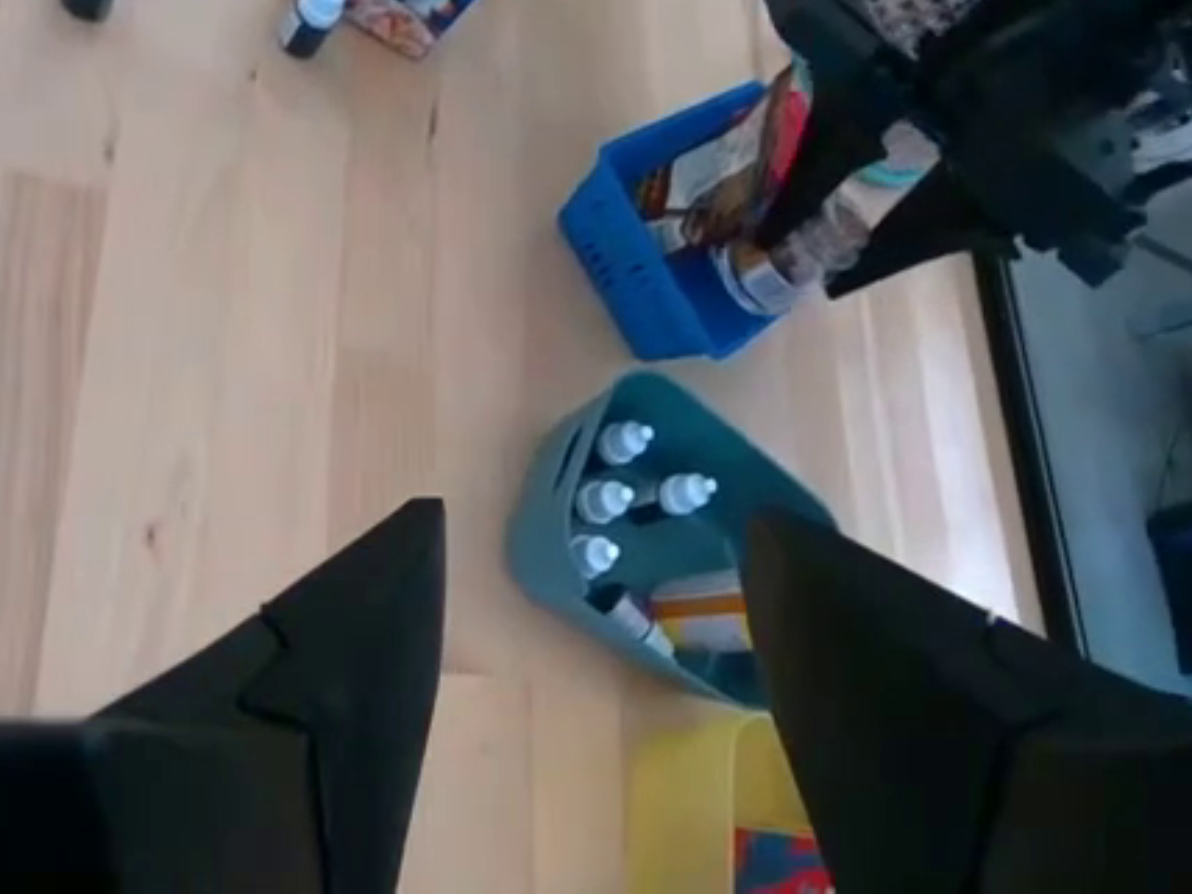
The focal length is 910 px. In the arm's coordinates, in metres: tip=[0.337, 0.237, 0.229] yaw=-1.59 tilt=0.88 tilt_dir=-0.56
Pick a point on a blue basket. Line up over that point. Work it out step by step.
Blue basket: at (700, 447)
Going straight down, the gripper lands at: (163, 663)
Offset right in the picture ≈ 0.217 m
Offset up in the picture ≈ 0.103 m
Picture right, in the arm's axes = (cos(yaw), sin(yaw)) = (cos(-1.59), sin(-1.59)) = (-0.019, -1.000)
Picture up, in the arm's axes = (-sin(yaw), cos(yaw)) = (1.000, -0.019)
Move = offset right × picture right + offset up × picture up = 0.217 × (-0.019, -1.000) + 0.103 × (1.000, -0.019) = (0.099, -0.219) m
Goal = tip + move = (0.337, 0.237) + (0.099, -0.219) = (0.436, 0.018) m
Distance to move = √(0.099² + (-0.219)²) = 0.240 m
Lined up before moving (within 0.02 m)? 0.240 ≥ 0.02, so no
